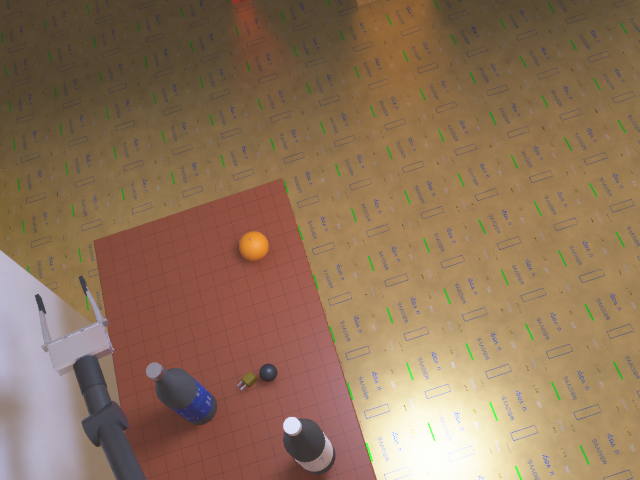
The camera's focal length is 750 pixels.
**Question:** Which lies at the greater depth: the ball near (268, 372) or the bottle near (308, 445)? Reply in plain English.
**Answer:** The ball, it's more distant.

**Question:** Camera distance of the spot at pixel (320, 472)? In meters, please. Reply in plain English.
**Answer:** Depth: 1.55 metres.

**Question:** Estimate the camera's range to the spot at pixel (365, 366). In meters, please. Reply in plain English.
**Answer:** 2.33 metres or so.

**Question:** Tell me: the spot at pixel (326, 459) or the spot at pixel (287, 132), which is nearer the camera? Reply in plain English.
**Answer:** Should be the spot at pixel (326, 459).

